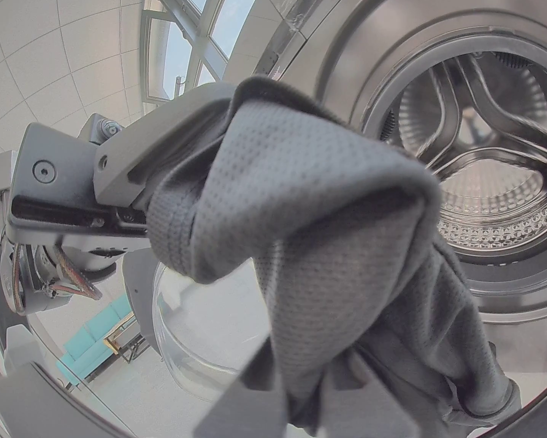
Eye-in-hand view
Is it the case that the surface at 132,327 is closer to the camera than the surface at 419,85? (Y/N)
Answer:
N
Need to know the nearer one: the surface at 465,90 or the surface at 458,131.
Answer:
the surface at 465,90
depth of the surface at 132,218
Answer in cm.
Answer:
approximately 8.6 centimeters
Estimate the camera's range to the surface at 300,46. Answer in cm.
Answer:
approximately 18.6 centimeters
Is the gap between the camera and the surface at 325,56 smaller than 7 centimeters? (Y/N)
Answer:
N
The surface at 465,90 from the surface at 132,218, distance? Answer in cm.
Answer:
approximately 52.9 centimeters
